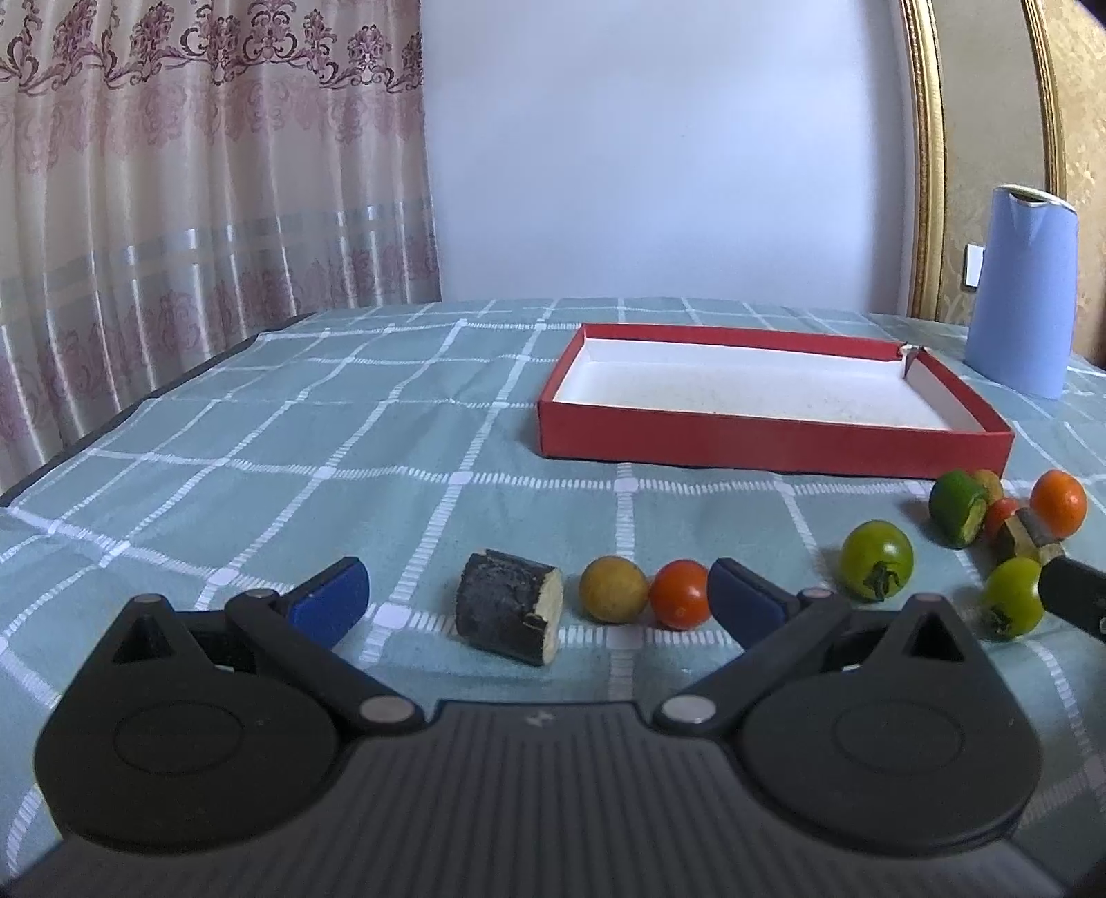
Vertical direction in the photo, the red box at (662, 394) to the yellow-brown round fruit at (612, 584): down.
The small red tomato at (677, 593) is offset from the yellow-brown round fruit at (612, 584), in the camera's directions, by 2.2 cm to the right, 0.2 cm down and 0.7 cm back.
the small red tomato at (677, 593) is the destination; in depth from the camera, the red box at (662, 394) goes closer
